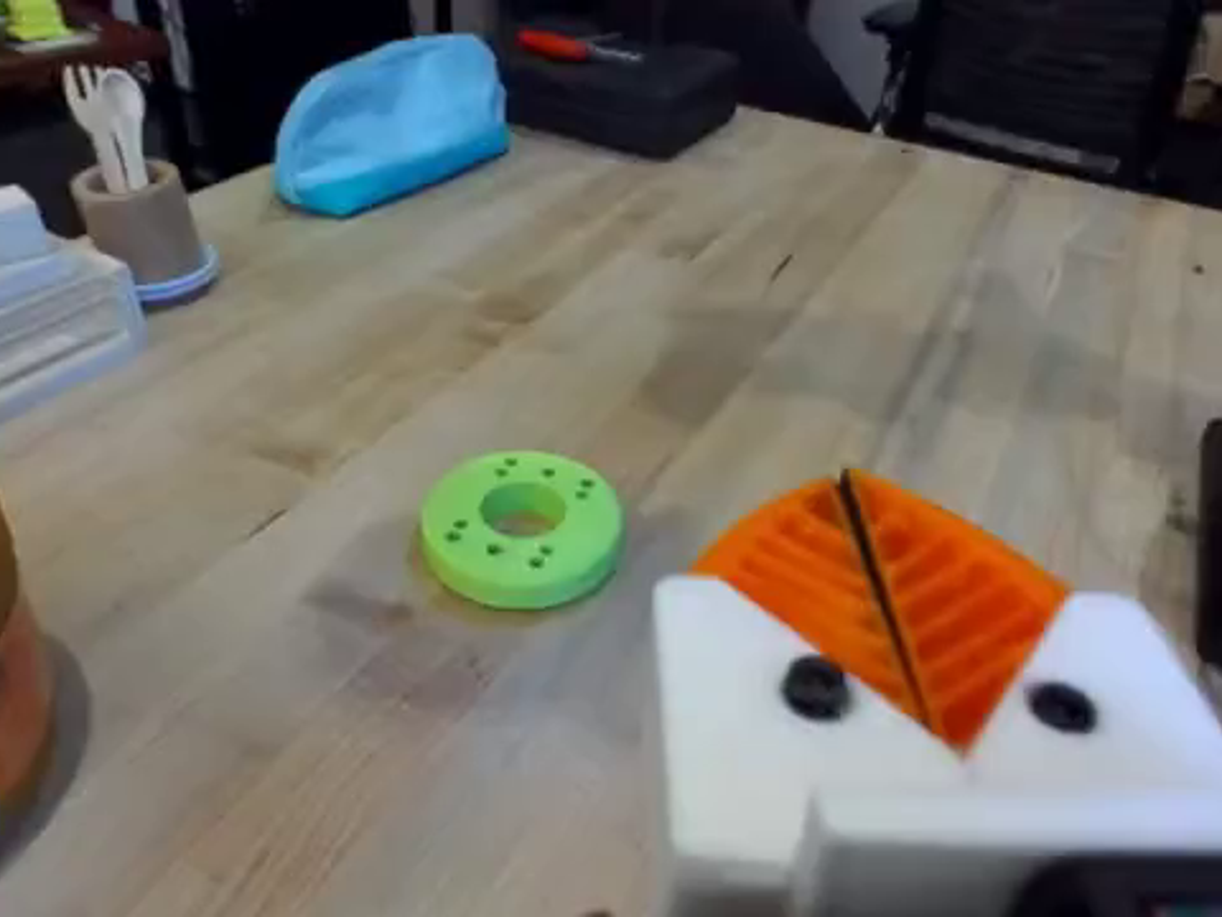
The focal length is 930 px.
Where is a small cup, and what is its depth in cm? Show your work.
Pixel: (138, 220)
Edge pixels: (91, 237), (185, 207)
Span in the image = sqrt((185 - 91)^2 + (237 - 207)^2) = 99 px
Actual span: about 5.4 cm
Depth = focal length * actual span / span in the image = 930 * 5.4 / 99 = 50.7 cm
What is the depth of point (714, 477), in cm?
46.5
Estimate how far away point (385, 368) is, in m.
0.527
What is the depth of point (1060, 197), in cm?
81.4
